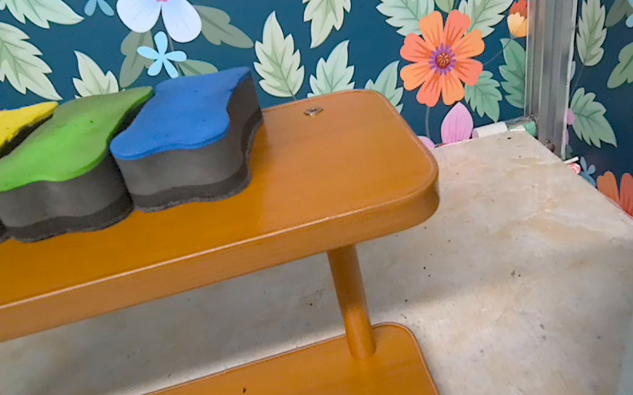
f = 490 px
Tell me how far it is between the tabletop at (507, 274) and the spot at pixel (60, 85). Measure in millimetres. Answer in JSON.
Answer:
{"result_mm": 420}
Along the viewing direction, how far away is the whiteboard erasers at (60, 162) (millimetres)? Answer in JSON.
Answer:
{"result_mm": 162}
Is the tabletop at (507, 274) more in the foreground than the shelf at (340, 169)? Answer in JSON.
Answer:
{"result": false}
